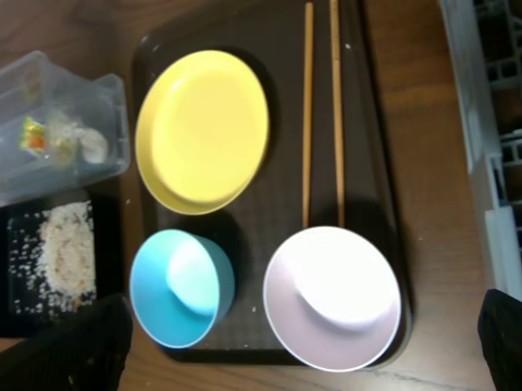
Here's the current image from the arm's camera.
Tell me whether the light blue bowl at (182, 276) is left or right of the end effector.
Left
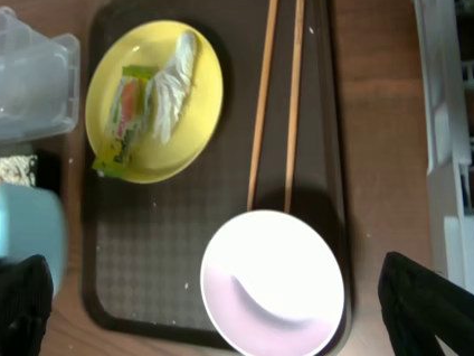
Tell me whether the light blue bowl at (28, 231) is left or right of the end effector.
Left
